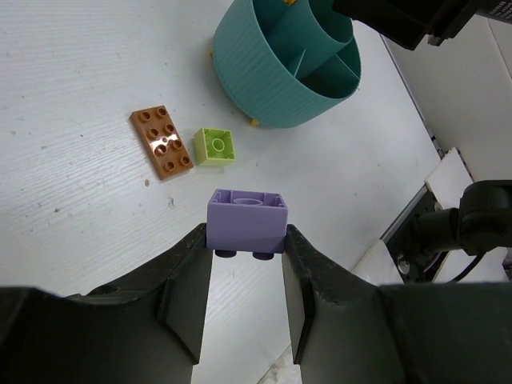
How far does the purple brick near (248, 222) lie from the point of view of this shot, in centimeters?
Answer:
~12.5 centimeters
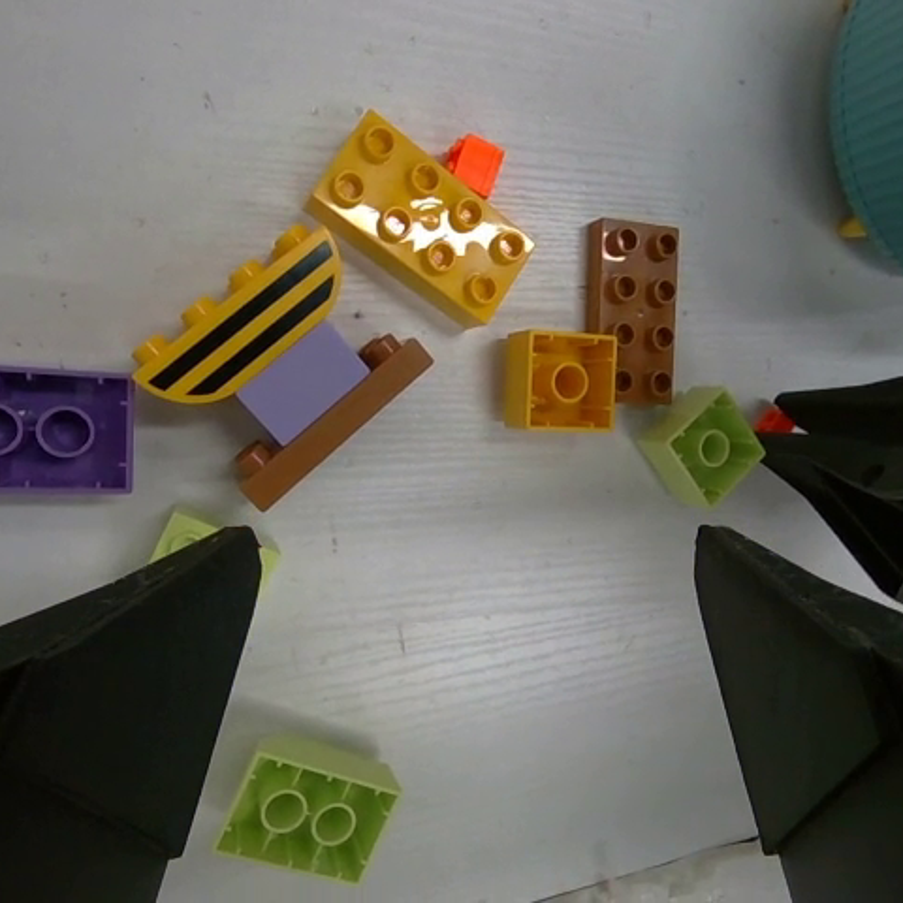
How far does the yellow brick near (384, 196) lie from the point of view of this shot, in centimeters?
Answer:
~21.4 centimeters
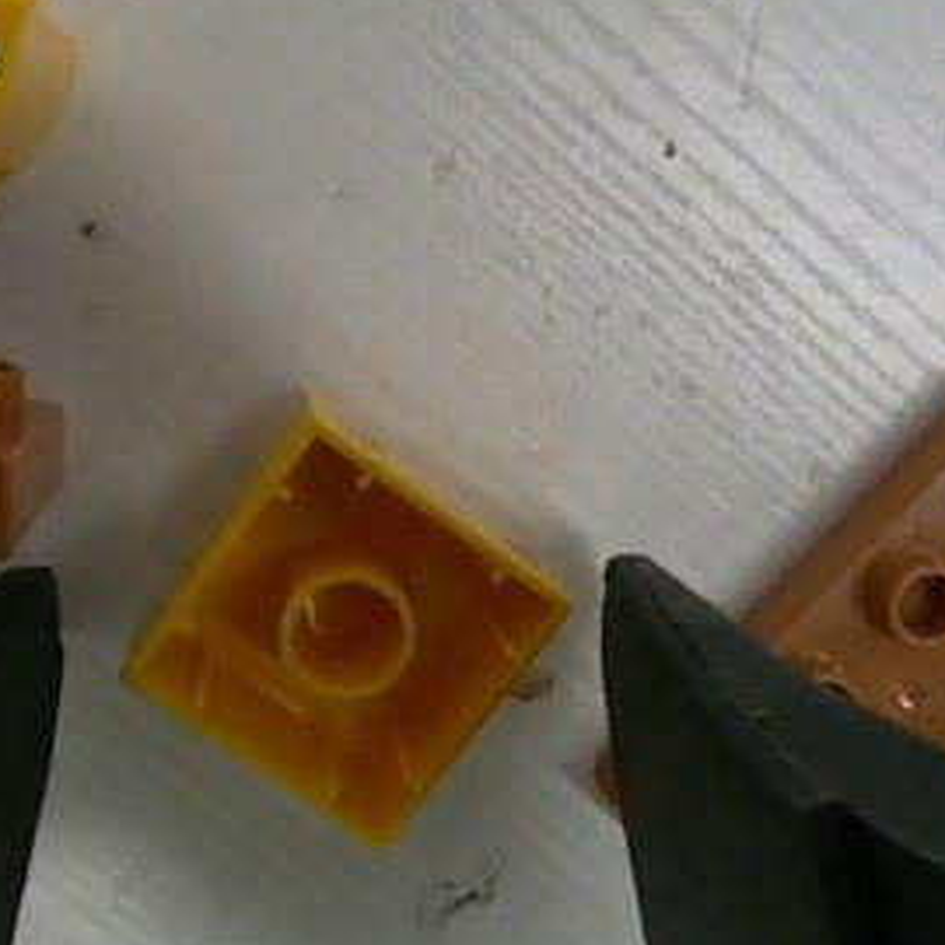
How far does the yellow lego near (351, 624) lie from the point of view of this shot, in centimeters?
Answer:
~13.8 centimeters
